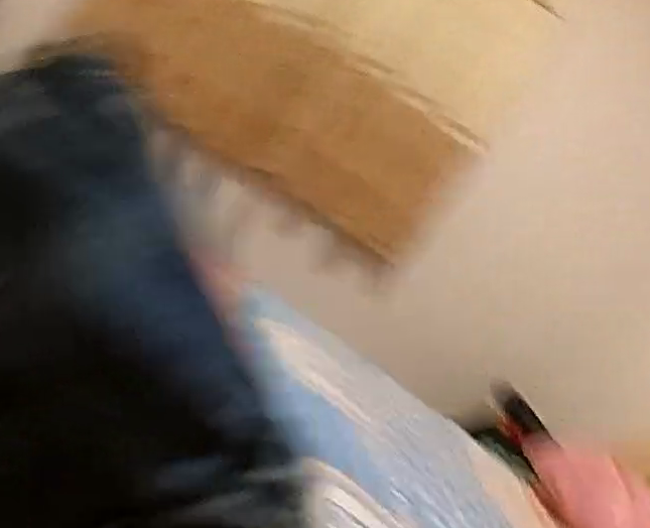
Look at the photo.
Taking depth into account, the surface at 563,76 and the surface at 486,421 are 1.44 metres apart.
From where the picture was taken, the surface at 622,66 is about 2.39 metres away.
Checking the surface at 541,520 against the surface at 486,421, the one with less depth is the surface at 541,520.
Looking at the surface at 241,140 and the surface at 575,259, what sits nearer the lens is the surface at 241,140.
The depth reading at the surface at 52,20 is 2.02 metres.
